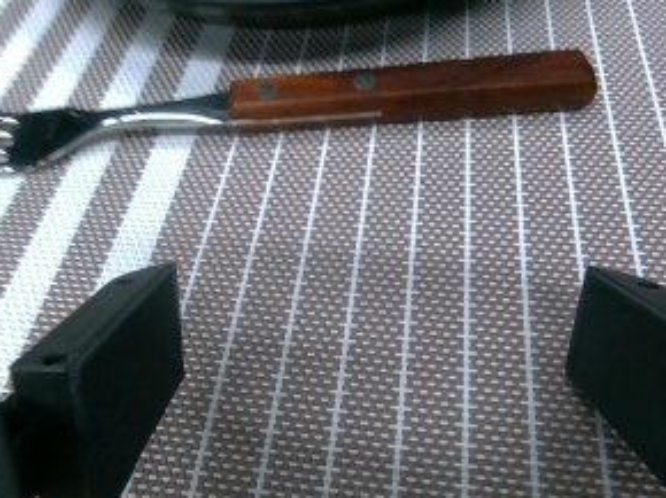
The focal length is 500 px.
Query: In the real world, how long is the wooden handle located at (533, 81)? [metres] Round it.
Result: 0.10 m
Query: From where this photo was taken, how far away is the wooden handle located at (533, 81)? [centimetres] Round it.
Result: 13 cm
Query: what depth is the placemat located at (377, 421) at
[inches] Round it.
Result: 4 in
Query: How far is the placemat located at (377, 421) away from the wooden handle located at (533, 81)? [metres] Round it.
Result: 0.10 m
